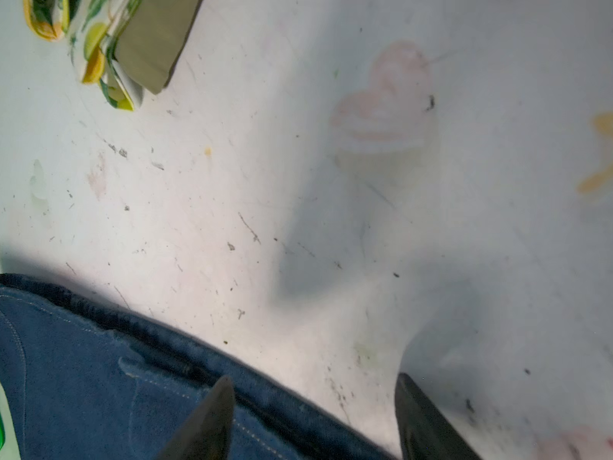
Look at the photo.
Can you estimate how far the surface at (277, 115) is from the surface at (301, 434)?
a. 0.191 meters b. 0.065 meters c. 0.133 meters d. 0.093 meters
c
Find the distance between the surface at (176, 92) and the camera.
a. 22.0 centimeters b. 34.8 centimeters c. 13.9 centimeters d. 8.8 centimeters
c
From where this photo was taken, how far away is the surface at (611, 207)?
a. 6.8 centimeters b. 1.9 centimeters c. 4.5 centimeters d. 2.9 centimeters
a
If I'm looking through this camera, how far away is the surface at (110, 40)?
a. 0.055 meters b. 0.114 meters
b
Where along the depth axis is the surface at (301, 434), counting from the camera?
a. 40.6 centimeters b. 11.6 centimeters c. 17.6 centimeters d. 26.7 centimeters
b
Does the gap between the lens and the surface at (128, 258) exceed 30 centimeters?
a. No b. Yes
a
